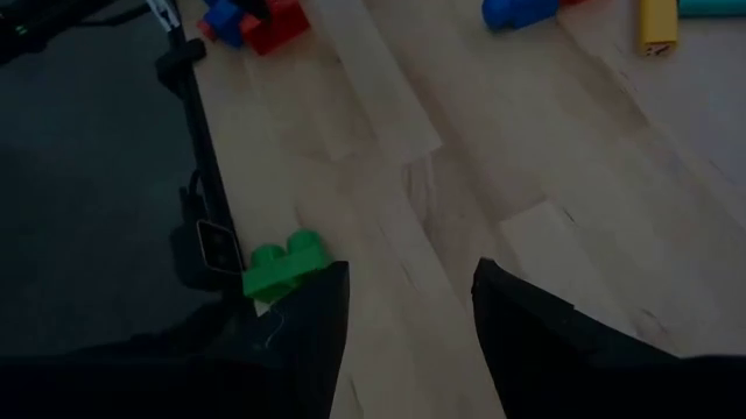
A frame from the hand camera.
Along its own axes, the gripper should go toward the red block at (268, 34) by 12.1 cm to the left and 9.0 cm up.
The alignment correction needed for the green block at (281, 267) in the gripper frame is 8.1 cm to the left and 8.0 cm down.
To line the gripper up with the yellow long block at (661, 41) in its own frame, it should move 20.2 cm to the right and 7.6 cm up.
